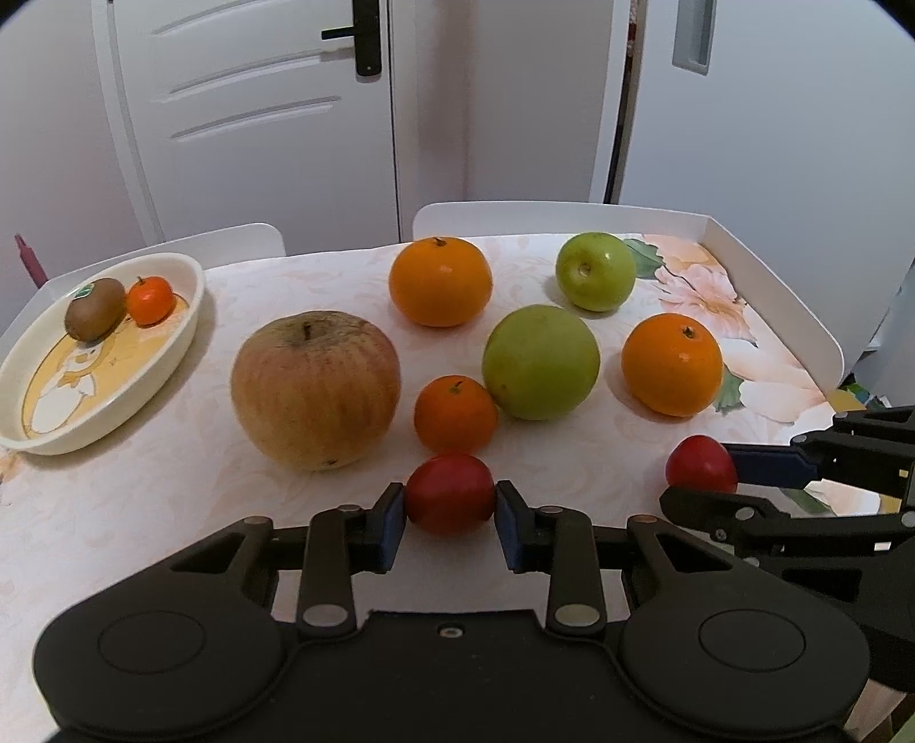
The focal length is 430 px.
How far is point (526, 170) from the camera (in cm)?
55.3
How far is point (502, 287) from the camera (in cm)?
28.2
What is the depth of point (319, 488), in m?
0.177
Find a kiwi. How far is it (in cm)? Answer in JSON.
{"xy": [96, 308], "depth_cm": 22.5}
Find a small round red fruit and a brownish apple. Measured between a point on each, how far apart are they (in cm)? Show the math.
Small round red fruit: pixel (449, 496), depth ≈ 13.6 cm
Brownish apple: pixel (315, 380), depth ≈ 14.5 cm
Difference in the image plane ≈ 6.1 cm
Depth difference = 14.5 - 13.6 = 0.9 cm
Straight-line distance = √(difference in the image plane² + depth difference²) = √(6.1² + 0.9²) = 6.2 cm
